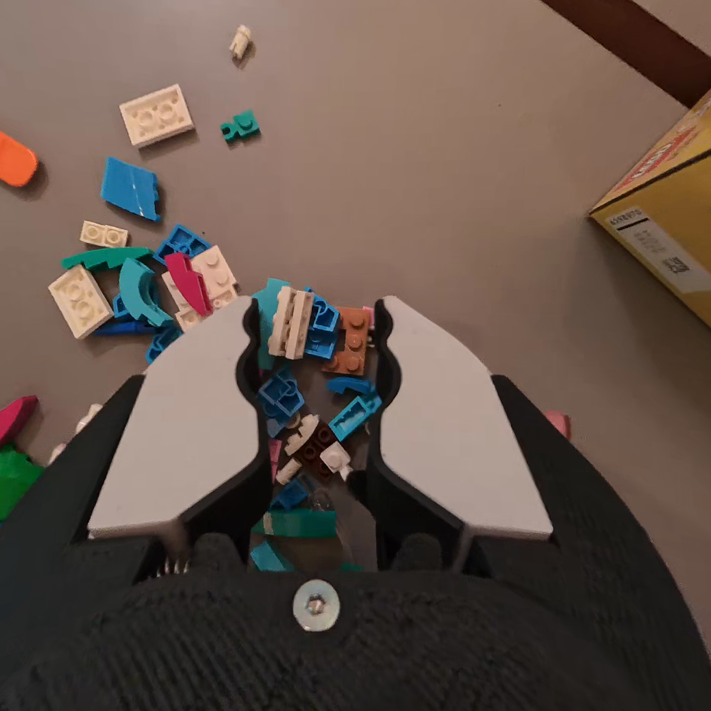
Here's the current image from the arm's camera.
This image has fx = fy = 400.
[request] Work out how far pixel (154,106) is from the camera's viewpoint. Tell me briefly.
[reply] Its depth is about 0.140 metres.
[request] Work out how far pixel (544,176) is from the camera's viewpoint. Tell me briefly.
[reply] Its depth is about 0.154 metres.
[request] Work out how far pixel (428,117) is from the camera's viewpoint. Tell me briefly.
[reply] Its depth is about 0.150 metres.
